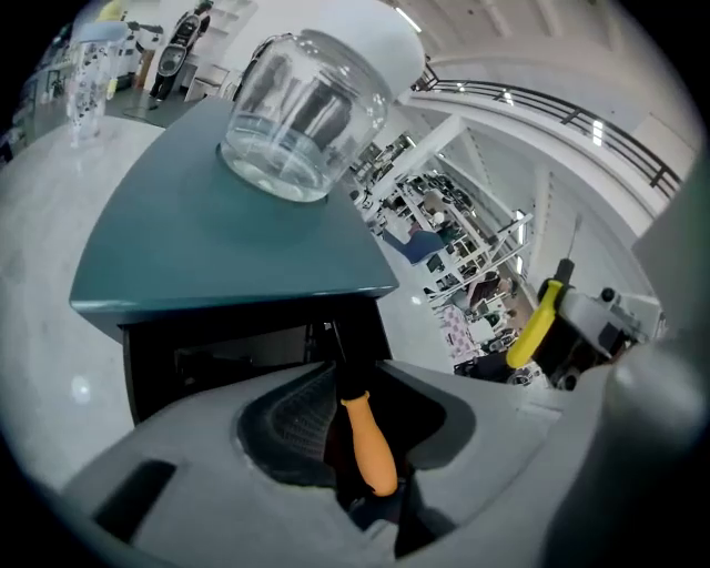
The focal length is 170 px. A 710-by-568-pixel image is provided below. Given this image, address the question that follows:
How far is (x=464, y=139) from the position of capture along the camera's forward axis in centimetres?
248.5

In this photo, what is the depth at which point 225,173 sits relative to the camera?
0.197ft

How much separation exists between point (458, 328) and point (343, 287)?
2.21m

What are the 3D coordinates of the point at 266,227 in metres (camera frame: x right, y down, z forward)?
(-0.036, -0.020, 0.063)

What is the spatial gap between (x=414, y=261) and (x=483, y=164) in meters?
3.43

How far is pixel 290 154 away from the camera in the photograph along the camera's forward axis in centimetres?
6.4

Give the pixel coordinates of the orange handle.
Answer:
(365, 440)

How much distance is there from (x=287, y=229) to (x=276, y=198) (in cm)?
2.2

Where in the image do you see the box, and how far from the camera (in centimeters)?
(211, 250), 4.3 centimeters

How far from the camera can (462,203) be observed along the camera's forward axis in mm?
1759

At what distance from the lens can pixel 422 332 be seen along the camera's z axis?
46.8 centimetres

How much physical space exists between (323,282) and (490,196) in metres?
2.25

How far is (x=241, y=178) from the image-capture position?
2.57 inches

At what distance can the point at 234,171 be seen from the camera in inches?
2.40

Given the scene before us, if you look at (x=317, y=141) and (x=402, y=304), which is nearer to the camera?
(x=317, y=141)

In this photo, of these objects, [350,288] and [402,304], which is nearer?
[350,288]

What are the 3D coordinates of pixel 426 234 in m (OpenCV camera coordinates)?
(0.795, -0.476, 1.729)

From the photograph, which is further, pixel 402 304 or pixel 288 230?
pixel 402 304

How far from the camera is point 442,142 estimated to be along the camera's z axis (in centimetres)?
212.7
